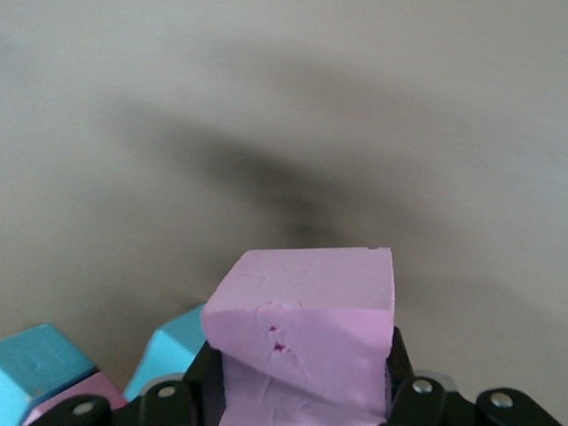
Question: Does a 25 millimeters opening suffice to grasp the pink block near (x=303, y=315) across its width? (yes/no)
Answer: No

